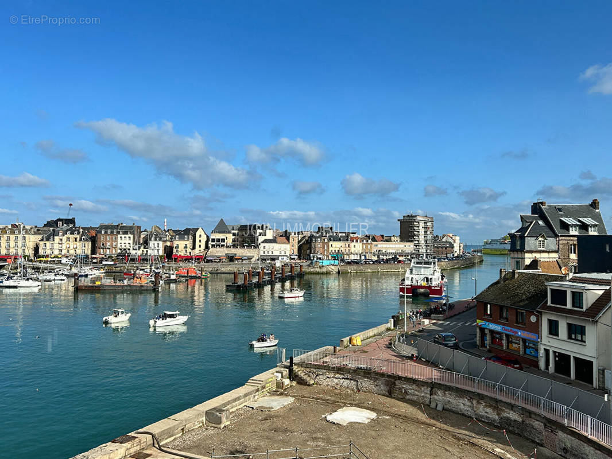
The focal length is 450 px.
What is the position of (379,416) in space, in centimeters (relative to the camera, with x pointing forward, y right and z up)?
(2634, 427, -1090)

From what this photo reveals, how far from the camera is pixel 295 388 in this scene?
104 ft

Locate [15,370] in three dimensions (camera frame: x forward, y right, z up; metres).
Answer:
(38.78, -24.96, -12.15)

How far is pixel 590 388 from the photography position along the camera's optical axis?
2605 centimetres

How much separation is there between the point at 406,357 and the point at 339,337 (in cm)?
1838

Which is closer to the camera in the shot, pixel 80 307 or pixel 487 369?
pixel 487 369

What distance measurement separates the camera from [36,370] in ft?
127

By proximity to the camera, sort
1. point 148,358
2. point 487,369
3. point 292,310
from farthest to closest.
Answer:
1. point 292,310
2. point 148,358
3. point 487,369

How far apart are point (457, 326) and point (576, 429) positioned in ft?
90.8

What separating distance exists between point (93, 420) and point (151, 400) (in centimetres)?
428

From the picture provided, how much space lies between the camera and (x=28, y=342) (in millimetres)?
48469

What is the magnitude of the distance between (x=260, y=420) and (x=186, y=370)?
16.0 m

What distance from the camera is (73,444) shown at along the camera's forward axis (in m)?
25.7

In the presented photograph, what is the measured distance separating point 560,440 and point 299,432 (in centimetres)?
1273

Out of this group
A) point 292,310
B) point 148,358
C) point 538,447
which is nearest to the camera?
point 538,447

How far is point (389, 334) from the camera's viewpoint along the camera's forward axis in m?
44.6

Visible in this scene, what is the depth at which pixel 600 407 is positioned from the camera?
21.8m

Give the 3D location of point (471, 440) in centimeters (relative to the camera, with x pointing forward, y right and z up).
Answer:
(2327, 853, -1089)

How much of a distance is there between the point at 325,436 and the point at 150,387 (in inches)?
683

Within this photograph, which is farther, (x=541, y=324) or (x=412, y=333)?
(x=412, y=333)

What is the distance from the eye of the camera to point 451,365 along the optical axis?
30.7 metres

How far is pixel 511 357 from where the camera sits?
3316 centimetres

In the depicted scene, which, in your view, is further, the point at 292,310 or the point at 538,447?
the point at 292,310
